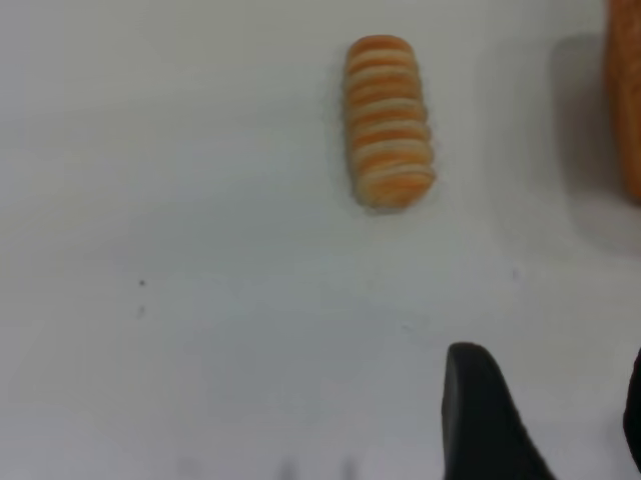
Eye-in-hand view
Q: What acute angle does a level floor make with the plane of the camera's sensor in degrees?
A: 22°
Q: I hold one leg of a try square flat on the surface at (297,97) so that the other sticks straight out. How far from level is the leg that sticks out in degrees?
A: 90°
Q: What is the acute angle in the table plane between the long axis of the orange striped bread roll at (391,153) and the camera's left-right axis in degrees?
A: 86°
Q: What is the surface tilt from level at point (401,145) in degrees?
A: 3°
